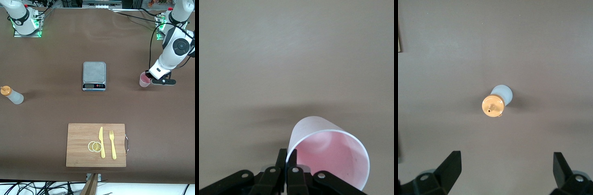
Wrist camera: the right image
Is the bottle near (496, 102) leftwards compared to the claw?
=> Yep.
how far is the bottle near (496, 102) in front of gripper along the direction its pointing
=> 8.4 inches.
